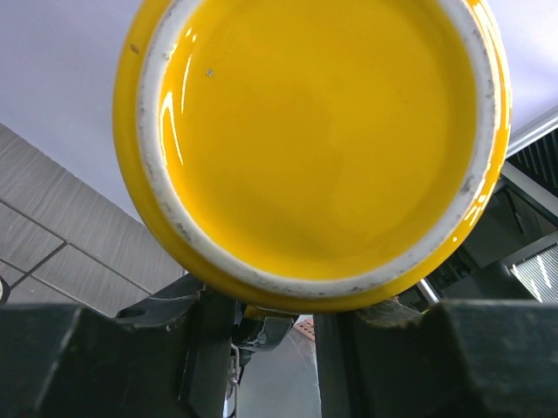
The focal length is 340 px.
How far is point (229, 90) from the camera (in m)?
0.07
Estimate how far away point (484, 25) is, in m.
0.07
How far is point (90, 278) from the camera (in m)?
0.53
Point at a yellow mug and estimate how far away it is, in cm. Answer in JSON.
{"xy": [310, 145], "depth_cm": 7.6}
